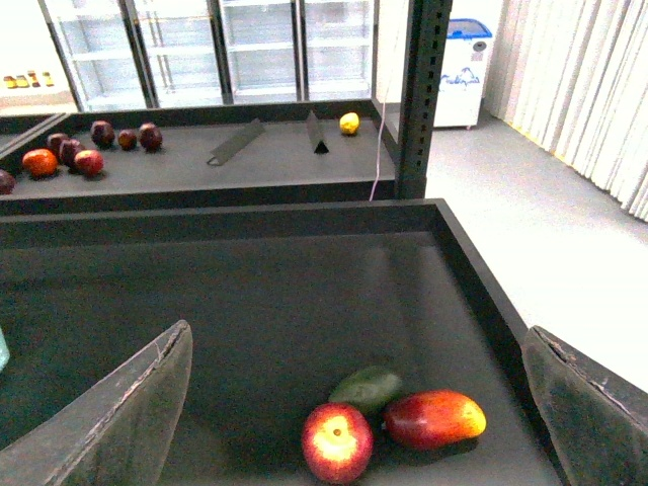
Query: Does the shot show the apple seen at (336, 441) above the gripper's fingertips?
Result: No.
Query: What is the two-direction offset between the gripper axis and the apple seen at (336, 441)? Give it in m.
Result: Move the gripper 0.005 metres right and 0.327 metres down.
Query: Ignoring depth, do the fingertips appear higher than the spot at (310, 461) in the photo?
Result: Yes.
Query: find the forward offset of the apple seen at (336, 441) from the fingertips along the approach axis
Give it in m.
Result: 0.194 metres along the approach axis.
